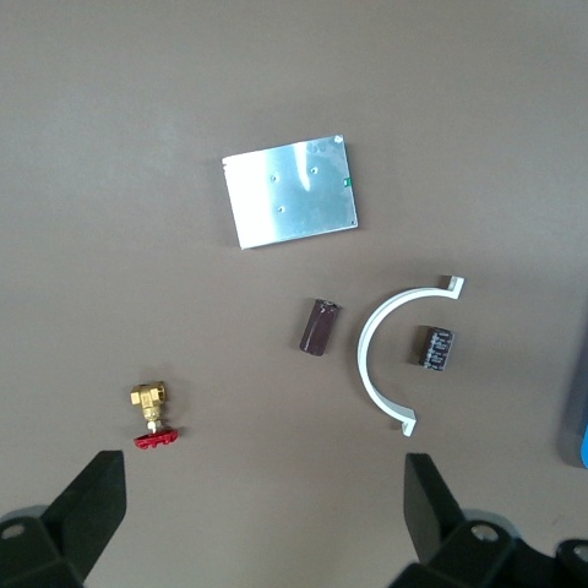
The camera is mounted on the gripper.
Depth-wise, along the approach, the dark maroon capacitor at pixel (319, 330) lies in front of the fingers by 39 cm.
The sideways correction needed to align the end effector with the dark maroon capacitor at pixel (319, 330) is 4 cm right.
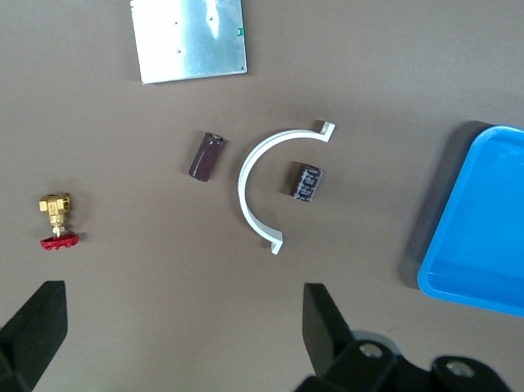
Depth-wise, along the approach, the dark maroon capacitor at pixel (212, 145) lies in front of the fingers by 37 cm.
